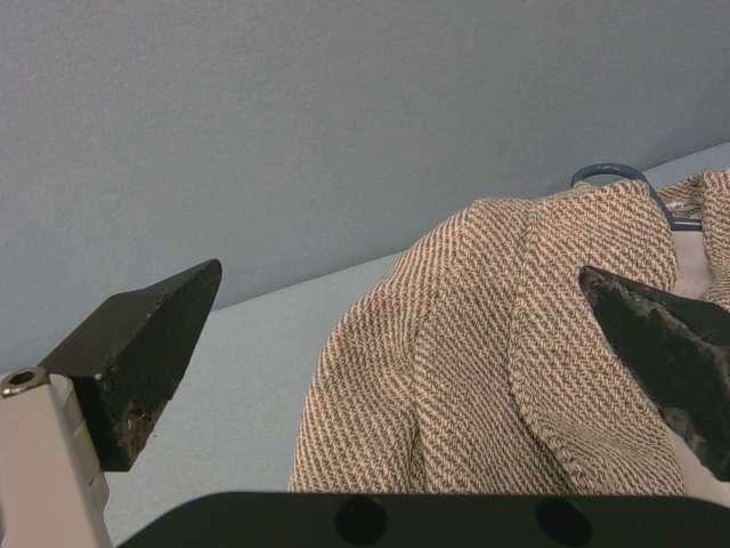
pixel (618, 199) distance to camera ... 0.195 m
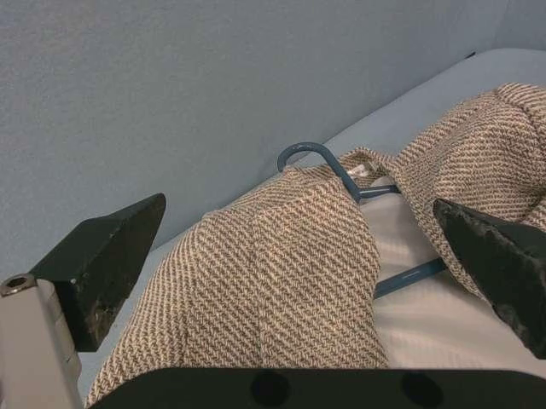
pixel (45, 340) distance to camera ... 0.063 m
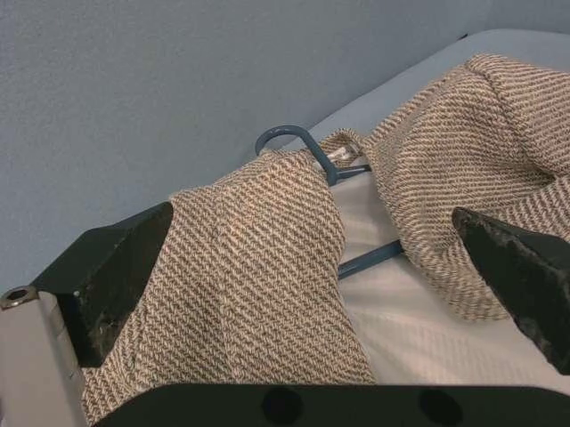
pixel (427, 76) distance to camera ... 0.430 m
